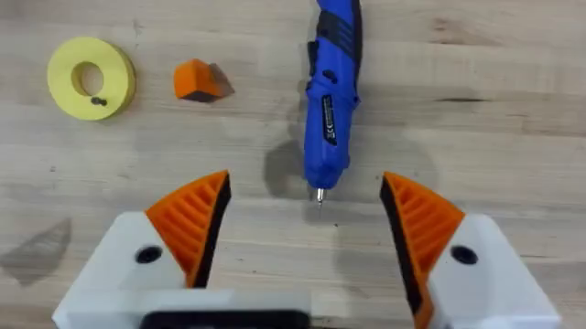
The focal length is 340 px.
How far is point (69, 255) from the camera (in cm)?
40.3
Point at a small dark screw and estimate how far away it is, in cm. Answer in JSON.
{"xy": [98, 100], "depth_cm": 35.5}
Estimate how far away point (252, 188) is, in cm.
38.5
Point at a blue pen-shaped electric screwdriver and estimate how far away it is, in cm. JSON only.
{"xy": [334, 50], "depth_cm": 32.7}
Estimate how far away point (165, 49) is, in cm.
36.9
